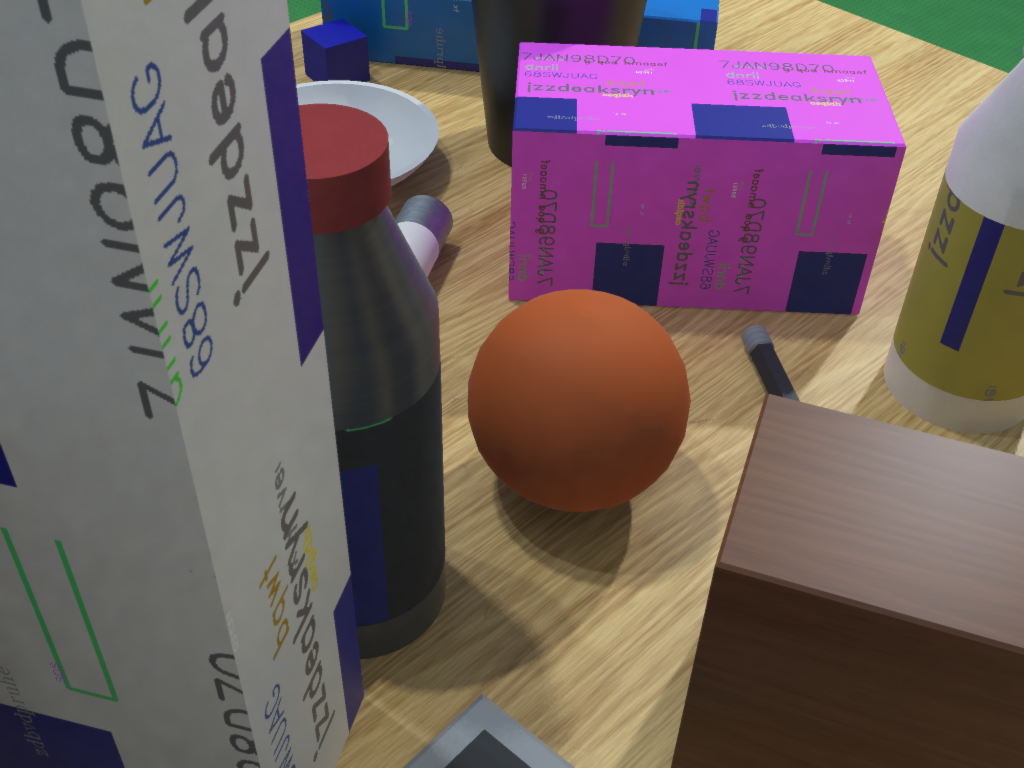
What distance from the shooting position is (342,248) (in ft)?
0.798

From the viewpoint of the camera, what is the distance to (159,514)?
0.622ft

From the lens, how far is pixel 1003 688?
23.5 centimetres

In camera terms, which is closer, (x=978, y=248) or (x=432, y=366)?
(x=432, y=366)

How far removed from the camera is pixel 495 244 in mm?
468

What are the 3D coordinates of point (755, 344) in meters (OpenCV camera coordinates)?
(0.086, -0.014, 0.413)

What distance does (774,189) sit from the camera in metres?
0.403

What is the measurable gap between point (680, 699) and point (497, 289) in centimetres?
18.6

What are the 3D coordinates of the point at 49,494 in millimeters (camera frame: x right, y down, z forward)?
(-77, 18, 194)

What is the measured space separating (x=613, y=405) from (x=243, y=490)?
13.9 centimetres

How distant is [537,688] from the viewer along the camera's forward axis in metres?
0.316

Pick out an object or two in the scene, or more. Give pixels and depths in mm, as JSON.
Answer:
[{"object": "box", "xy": [700, 176], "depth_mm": 401}]

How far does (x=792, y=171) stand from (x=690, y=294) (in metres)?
0.061

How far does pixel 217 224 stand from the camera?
0.173m

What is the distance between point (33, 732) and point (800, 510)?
6.83 inches

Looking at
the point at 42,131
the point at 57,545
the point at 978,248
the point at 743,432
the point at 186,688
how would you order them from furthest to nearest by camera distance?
the point at 743,432 → the point at 978,248 → the point at 186,688 → the point at 57,545 → the point at 42,131

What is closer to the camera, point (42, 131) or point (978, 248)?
point (42, 131)

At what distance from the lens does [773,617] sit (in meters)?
0.245
